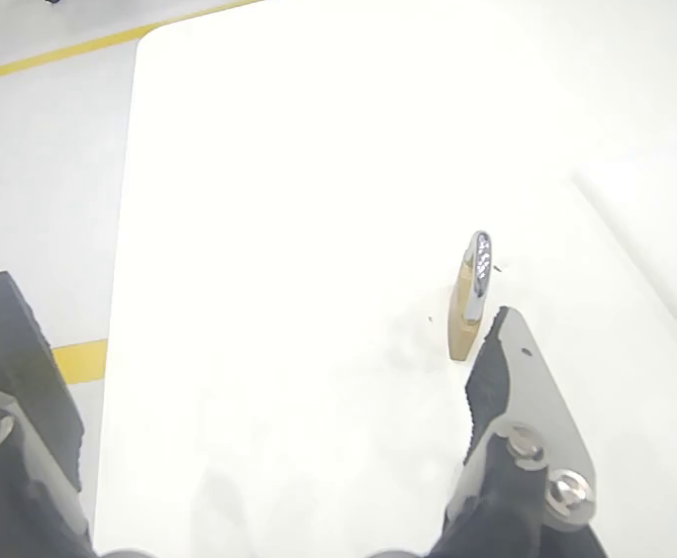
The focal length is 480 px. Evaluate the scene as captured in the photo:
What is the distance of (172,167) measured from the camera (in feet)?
1.099

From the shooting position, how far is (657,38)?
37.1 centimetres

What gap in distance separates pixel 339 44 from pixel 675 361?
1.070 feet

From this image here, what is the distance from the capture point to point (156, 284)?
0.277 metres

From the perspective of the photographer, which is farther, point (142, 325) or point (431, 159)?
point (431, 159)

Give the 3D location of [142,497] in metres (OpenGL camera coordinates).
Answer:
(-0.091, -0.103, -0.208)

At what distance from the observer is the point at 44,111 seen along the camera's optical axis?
162.8cm

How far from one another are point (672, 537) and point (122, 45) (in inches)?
86.41

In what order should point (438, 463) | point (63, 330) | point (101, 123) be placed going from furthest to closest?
point (101, 123), point (63, 330), point (438, 463)

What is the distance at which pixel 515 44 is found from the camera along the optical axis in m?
0.380

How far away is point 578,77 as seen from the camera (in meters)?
0.353

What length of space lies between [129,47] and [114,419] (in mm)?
2008

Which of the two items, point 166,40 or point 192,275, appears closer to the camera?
point 192,275

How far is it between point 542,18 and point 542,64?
2.43 inches

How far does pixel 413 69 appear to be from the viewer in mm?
373

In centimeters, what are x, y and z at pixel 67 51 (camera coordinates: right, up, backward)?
(-114.5, 97.4, -186.4)

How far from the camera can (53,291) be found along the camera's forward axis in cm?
112.2

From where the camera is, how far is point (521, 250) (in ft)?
0.906

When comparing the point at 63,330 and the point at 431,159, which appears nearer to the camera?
the point at 431,159

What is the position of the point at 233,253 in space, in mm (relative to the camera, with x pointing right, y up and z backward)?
(-65, 16, -287)

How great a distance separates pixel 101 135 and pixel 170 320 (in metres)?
1.503

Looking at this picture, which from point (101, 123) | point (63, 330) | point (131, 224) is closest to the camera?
point (131, 224)

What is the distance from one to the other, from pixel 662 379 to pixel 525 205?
115mm
